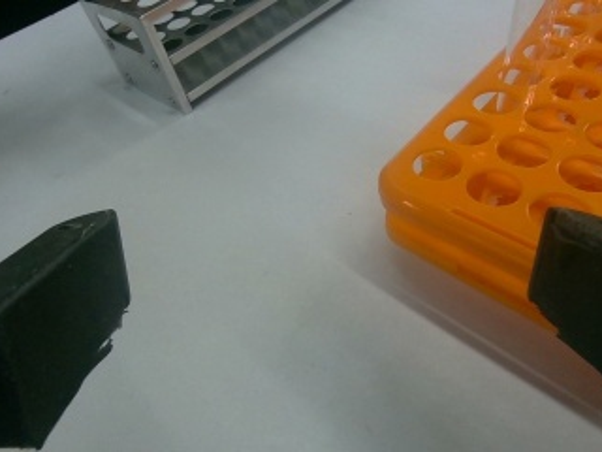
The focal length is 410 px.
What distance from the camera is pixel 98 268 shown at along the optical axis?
7.6 centimetres

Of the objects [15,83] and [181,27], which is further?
[15,83]

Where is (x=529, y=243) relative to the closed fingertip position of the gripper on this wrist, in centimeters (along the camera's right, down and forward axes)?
(6.4, -0.3, 1.6)

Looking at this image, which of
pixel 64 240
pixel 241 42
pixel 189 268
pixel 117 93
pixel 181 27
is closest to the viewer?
pixel 64 240

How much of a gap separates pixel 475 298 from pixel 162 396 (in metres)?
0.14

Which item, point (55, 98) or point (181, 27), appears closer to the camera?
point (181, 27)

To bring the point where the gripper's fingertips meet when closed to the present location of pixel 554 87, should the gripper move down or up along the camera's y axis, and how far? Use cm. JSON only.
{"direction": "up", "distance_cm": 6.8}

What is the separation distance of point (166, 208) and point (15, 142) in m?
0.18

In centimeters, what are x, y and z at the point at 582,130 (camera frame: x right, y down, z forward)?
(10.5, -3.5, 15.3)

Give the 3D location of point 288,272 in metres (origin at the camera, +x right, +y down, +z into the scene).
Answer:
(-0.006, 0.022, 0.196)

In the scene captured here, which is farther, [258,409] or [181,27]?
[181,27]

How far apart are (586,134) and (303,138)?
0.15 m

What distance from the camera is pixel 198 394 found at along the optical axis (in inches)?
6.52

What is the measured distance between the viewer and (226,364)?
17.2cm

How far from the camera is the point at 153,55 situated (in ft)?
0.89

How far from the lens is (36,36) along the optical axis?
469 millimetres

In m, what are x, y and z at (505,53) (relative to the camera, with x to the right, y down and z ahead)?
(0.097, -0.082, 0.194)

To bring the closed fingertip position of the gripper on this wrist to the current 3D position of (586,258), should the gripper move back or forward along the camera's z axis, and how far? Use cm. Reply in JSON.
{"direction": "back", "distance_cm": 4.0}

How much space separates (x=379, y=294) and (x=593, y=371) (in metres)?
0.08

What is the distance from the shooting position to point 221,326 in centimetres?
18.4

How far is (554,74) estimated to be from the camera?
0.18 m

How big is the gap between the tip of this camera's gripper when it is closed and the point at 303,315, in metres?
0.07

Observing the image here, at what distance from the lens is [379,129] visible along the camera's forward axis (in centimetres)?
25.2

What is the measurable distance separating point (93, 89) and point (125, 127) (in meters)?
0.09

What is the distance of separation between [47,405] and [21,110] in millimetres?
386

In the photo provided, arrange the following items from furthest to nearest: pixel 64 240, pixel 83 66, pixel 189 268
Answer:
pixel 83 66 > pixel 189 268 > pixel 64 240

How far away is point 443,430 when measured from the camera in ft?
0.46
